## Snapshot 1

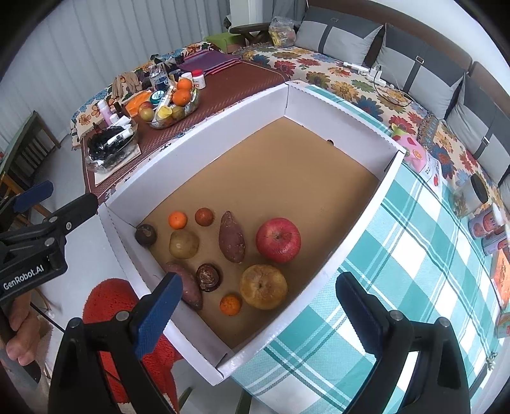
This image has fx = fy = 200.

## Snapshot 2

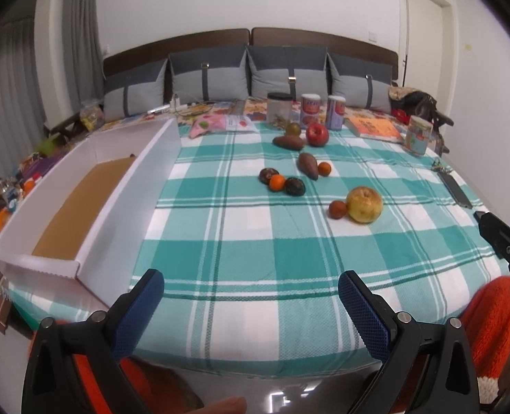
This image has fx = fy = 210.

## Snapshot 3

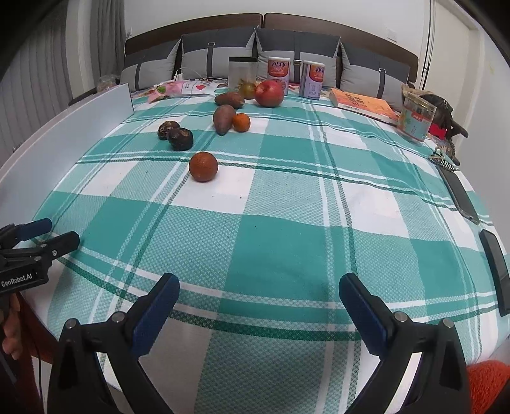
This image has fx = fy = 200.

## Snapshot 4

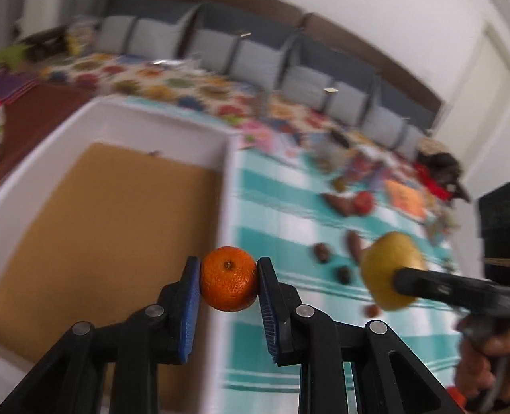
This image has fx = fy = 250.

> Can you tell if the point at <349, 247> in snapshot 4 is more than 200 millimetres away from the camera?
Yes
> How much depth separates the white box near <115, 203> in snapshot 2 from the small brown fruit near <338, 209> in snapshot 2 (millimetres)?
The small brown fruit near <338, 209> in snapshot 2 is 102 millimetres farther back.
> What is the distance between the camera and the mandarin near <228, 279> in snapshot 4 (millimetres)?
It's 108 millimetres away.
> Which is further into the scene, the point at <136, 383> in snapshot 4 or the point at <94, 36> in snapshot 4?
the point at <94, 36> in snapshot 4
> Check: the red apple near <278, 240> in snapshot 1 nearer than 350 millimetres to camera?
Yes
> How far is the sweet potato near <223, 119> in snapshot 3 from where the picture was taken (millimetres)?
It's 277 millimetres away.
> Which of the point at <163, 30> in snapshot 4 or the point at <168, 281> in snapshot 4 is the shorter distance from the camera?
Should be the point at <168, 281> in snapshot 4.
